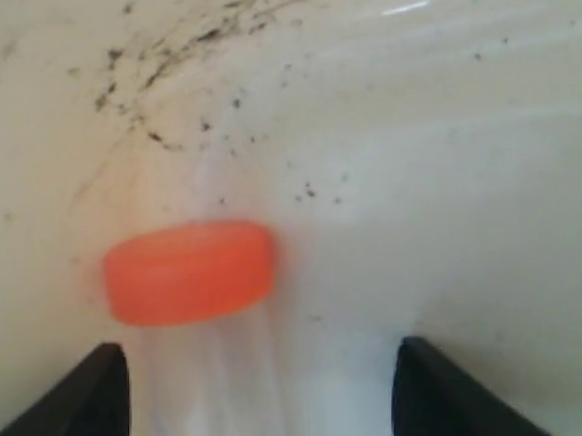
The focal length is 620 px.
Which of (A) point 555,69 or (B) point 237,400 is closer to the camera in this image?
(A) point 555,69

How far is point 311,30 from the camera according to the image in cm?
10.9

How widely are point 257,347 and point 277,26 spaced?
6.3cm

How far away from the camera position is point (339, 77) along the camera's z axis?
11.0 cm

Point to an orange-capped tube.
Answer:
(188, 272)

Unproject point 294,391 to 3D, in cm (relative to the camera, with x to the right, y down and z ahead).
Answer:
(0.1, 3.5, 12.5)

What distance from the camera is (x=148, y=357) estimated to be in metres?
0.13

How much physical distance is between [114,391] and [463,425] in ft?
0.18

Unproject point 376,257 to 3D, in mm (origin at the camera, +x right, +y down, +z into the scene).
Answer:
(16, 7, 114)

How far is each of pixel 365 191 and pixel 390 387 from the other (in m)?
0.04

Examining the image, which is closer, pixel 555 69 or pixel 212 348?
pixel 555 69

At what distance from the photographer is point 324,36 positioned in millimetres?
109

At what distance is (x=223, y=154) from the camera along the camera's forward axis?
0.397 ft

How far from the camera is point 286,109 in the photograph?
0.12 metres

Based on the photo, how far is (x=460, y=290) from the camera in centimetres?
11.0

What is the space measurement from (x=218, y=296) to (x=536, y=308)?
0.05 m

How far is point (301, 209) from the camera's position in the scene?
0.12 metres
